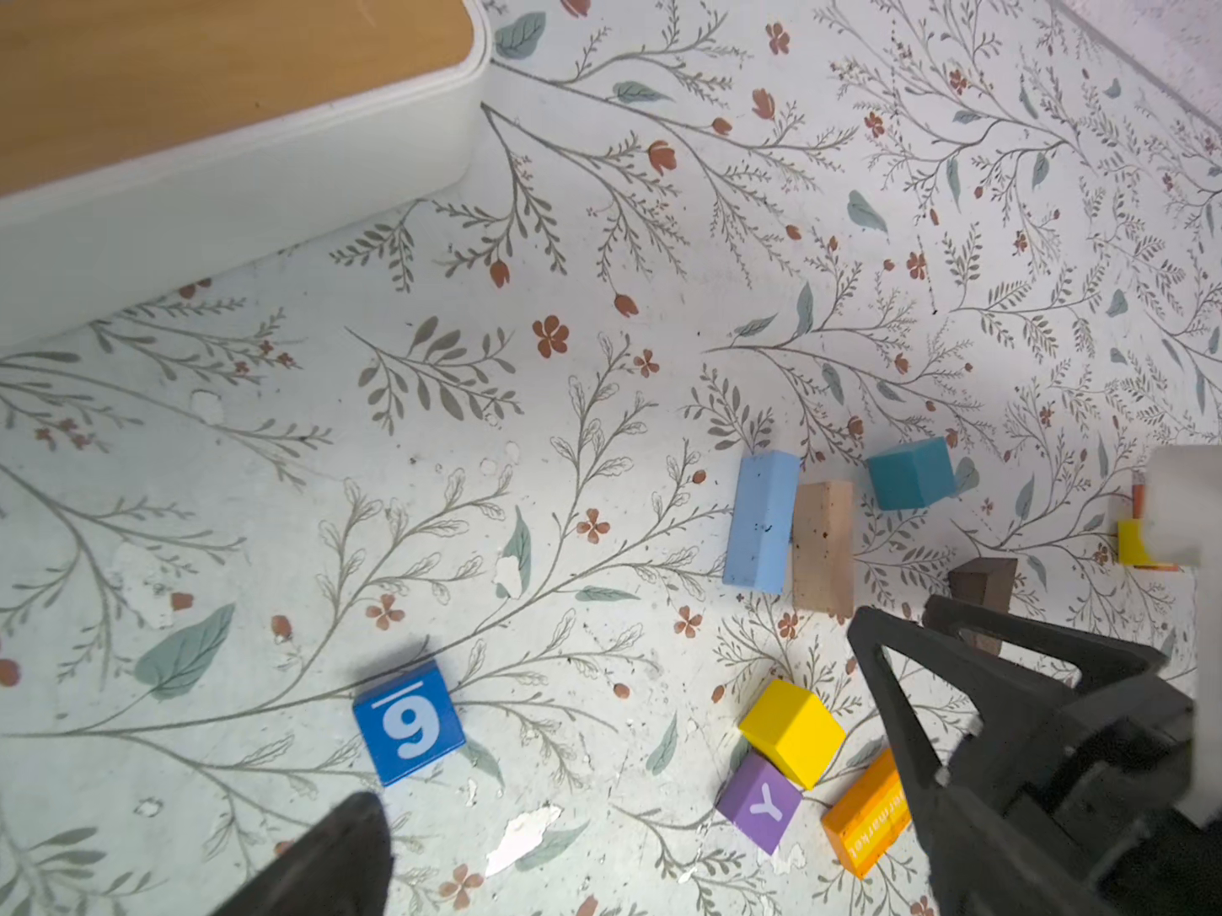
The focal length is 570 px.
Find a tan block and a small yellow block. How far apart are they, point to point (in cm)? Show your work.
Tan block: pixel (822, 517), depth ≈ 27.4 cm
Small yellow block: pixel (789, 725), depth ≈ 25.3 cm
Gap in the image plane ≈ 8.9 cm
Depth gap = 27.4 − 25.3 = 2.1 cm
Straight-line distance = √(gap in the image plane² + depth gap²) = √(8.9² + 2.1²) = 9.1 cm
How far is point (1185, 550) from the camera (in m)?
0.15
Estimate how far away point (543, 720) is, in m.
0.24
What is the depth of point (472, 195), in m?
0.24
